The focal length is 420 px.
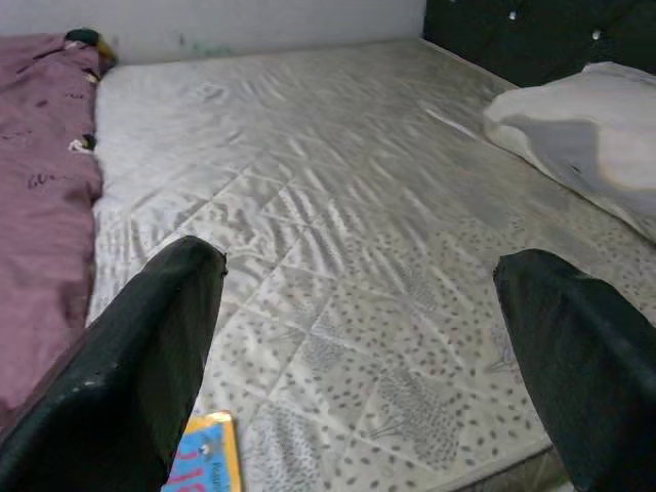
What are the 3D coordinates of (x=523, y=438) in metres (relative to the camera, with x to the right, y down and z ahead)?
(0.194, 0.196, 0.417)

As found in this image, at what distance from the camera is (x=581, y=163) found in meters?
0.722

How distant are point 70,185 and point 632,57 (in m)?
1.114

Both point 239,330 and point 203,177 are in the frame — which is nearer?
point 239,330

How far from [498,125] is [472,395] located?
62.4cm

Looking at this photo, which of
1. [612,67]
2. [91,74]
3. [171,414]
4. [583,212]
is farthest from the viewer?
[91,74]

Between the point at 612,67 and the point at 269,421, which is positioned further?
the point at 612,67

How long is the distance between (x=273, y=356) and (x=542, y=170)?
2.120 ft

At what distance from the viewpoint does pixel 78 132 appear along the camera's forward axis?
33.07 inches

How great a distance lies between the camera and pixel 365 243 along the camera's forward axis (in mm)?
634

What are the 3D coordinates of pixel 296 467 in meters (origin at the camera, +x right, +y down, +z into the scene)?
(-0.031, 0.211, 0.389)

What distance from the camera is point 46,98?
0.943 metres

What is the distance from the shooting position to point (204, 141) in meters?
0.863

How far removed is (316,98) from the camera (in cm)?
105.0

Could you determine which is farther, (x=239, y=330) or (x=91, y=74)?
(x=91, y=74)

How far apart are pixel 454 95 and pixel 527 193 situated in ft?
1.475

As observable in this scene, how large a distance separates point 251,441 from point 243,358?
0.314ft

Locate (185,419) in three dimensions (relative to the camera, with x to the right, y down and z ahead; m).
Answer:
(-0.028, 0.034, 0.081)

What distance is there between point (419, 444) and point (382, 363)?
9.4cm

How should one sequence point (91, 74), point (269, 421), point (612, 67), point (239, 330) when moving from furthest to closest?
point (91, 74)
point (612, 67)
point (239, 330)
point (269, 421)

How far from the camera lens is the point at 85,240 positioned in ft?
1.974

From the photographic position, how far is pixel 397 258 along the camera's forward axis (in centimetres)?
60.9

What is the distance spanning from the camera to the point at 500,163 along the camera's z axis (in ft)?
2.751
